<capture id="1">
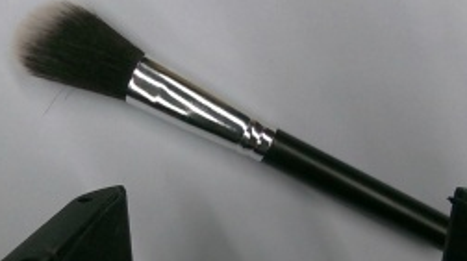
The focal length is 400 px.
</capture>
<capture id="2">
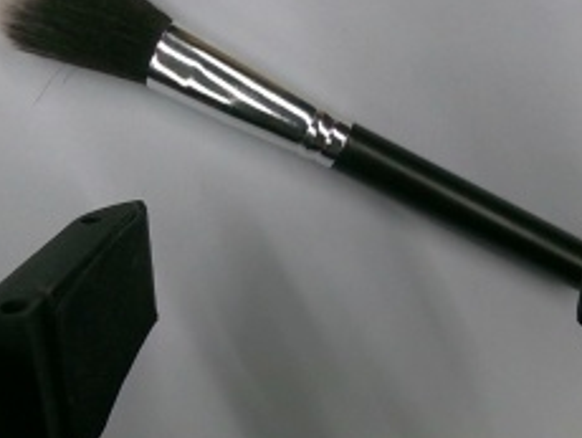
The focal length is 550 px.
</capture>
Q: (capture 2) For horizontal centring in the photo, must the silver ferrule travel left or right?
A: Right.
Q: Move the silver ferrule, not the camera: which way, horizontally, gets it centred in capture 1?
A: Right.
